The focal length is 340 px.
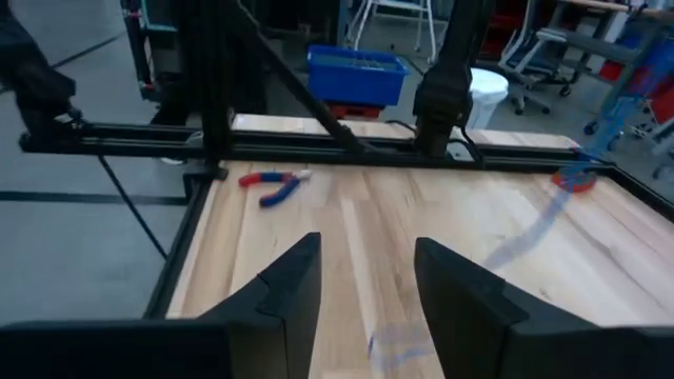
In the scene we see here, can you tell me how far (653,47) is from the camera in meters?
2.53

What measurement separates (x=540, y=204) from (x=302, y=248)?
55.3 cm

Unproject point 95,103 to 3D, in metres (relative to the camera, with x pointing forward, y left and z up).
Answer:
(2.293, 1.652, 0.595)

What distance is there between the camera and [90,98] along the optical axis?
2.36 m

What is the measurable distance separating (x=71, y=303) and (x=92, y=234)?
34.0cm

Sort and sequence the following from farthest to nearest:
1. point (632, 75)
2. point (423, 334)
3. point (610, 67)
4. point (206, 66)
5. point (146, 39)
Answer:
point (610, 67) > point (632, 75) > point (146, 39) > point (206, 66) > point (423, 334)

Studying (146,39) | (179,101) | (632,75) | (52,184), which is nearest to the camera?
(52,184)

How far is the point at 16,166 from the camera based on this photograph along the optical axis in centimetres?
165.2

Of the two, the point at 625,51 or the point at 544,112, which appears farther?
the point at 544,112

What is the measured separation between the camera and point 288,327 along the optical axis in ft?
0.20

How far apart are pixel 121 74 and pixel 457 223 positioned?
3.18 m

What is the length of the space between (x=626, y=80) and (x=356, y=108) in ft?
7.66

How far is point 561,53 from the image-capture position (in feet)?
10.46

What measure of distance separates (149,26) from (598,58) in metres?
3.72

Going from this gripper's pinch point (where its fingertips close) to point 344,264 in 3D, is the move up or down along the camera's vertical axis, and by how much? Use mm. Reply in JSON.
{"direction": "down", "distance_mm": 65}

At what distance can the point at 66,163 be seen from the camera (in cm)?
171.4

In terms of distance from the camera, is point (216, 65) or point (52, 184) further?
point (52, 184)

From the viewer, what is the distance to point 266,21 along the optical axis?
9.898ft

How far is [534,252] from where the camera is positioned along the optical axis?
0.44 metres

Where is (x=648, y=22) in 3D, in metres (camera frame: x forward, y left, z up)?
(2.554, -2.332, 1.272)

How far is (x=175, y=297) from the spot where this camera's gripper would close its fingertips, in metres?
0.29

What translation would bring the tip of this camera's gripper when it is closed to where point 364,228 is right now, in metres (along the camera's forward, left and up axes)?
(0.335, -0.024, -0.030)

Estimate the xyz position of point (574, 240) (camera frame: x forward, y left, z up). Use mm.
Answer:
(473, -330, -69)

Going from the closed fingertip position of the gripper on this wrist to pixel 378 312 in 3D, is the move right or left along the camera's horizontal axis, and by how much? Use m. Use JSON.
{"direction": "right", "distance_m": 0.030}

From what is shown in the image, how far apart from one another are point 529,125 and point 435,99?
285.6 centimetres

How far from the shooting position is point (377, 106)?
1.96 m
